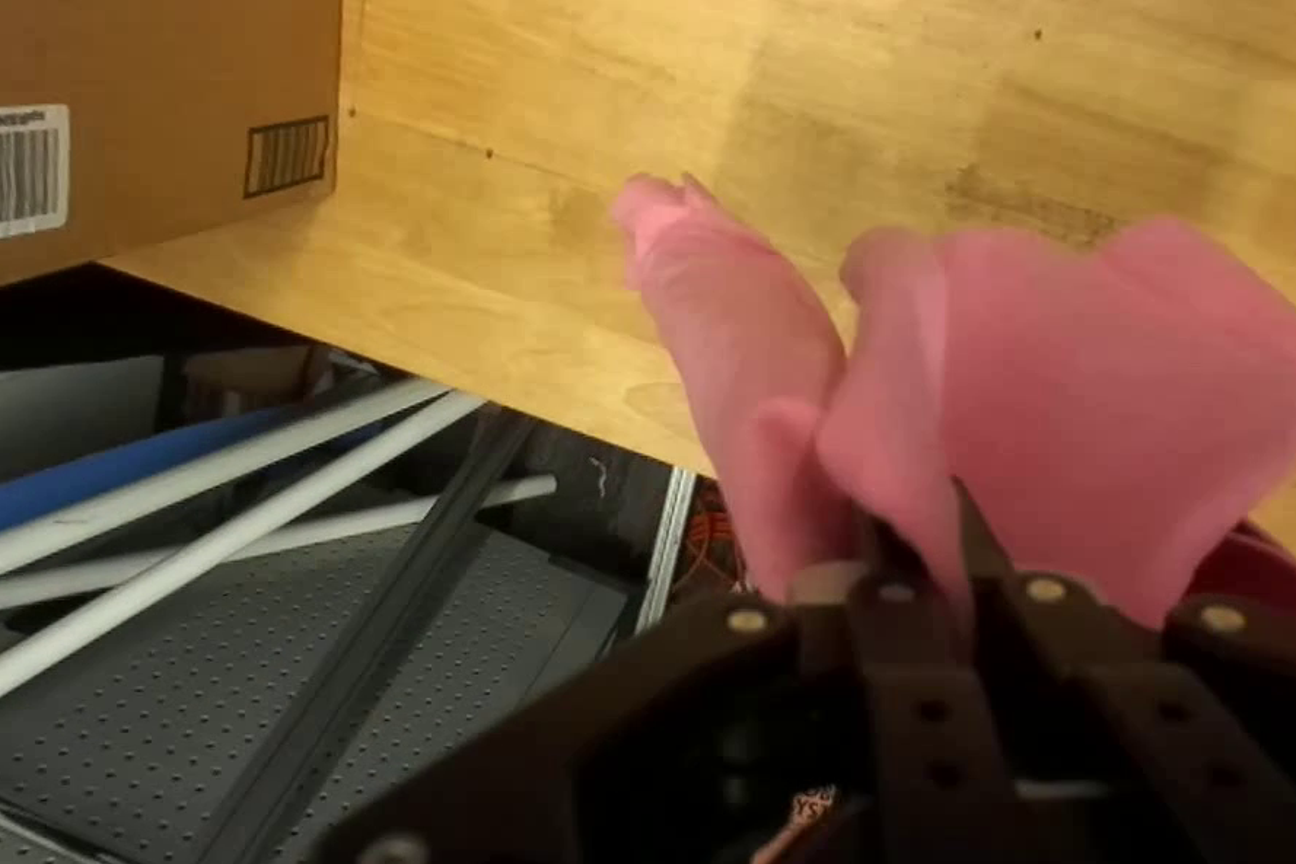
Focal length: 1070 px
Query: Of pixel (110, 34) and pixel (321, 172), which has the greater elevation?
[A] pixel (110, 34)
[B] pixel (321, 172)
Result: [A]
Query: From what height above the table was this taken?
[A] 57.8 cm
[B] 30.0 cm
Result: [A]
